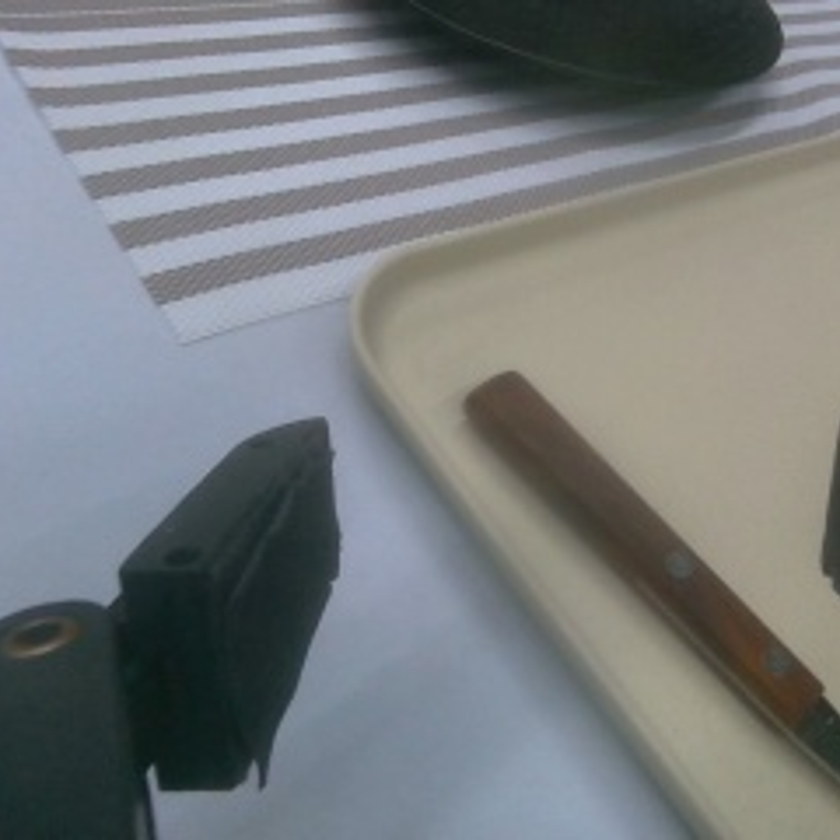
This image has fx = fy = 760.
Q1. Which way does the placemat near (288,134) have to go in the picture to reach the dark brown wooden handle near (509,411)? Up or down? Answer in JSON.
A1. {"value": "down"}

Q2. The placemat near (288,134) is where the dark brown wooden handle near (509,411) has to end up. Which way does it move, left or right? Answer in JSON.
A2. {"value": "left"}

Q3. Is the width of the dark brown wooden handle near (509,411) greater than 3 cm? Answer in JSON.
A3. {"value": false}

